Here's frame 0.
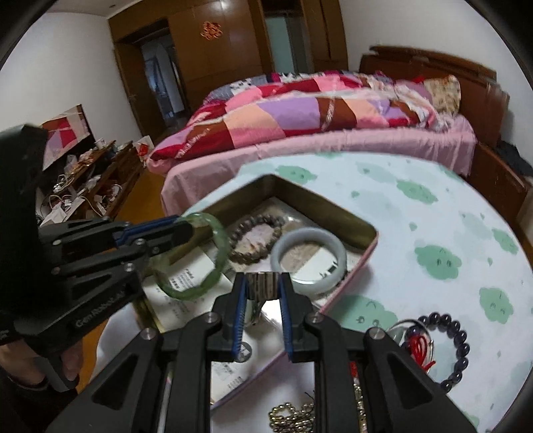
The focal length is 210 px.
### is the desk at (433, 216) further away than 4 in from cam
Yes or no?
Yes

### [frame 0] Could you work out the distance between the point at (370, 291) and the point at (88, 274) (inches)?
8.4 in

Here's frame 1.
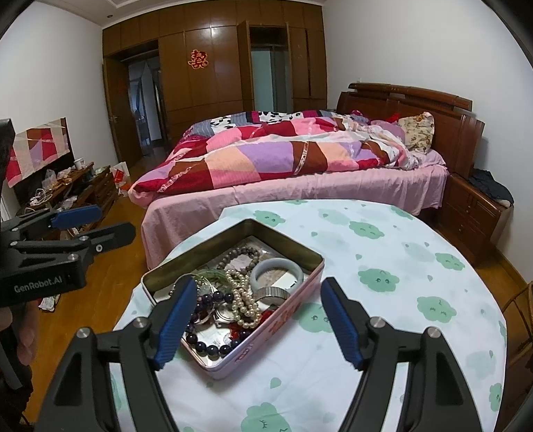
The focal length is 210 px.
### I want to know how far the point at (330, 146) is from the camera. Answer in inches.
41.9 in

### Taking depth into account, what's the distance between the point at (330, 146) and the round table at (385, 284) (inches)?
37.2 in

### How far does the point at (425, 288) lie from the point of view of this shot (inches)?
9.5 in

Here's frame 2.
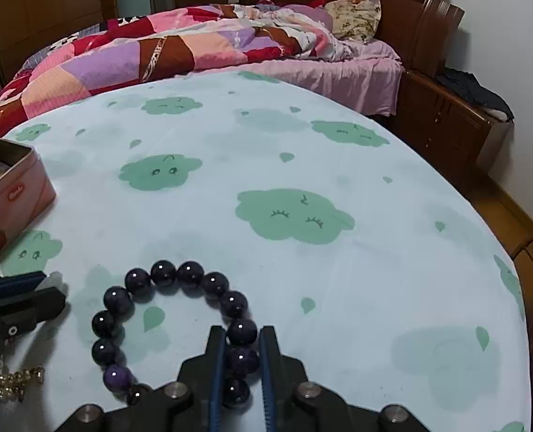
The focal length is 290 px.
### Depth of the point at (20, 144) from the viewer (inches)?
6.6 in

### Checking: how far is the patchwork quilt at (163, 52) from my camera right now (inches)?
30.8 in

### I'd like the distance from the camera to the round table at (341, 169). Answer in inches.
8.1 in

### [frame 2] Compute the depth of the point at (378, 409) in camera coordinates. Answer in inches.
3.7 in

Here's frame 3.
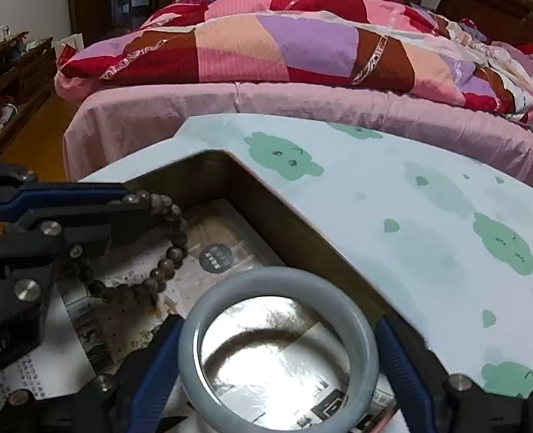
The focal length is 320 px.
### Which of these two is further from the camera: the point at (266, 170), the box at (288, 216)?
The point at (266, 170)

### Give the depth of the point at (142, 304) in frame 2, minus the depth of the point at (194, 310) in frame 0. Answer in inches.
-1.7 in

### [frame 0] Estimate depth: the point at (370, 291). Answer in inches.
6.4 in

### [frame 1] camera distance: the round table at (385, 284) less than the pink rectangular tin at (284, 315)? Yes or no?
No

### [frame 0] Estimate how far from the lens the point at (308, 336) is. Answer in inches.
2.8 in

